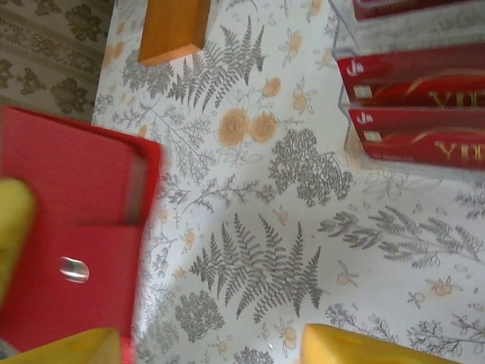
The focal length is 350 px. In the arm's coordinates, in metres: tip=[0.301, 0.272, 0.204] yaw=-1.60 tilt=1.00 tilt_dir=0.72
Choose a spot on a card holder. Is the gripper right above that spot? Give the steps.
Card holder: at (73, 251)
Spot straight below the gripper: (424, 307)
Gap right in the picture: about -0.066 m
Gap up in the picture: about 0.030 m
Picture right, in the arm's axes = (cos(yaw), sin(yaw)) = (cos(-1.60), sin(-1.60)) = (-0.029, -1.000)
Picture up, in the arm's axes = (-sin(yaw), cos(yaw)) = (1.000, -0.029)
Move = gap right * picture right + gap up * picture up = -0.066 * (-0.029, -1.000) + 0.030 * (1.000, -0.029) = (0.032, 0.065) m
Goal = tip + move = (0.301, 0.272) + (0.032, 0.065) = (0.333, 0.337) m
Distance to move = sqrt(0.032^2 + 0.065^2) = 0.072 m
Lined up (within 0.02 m)? 0.072 >= 0.02, so no
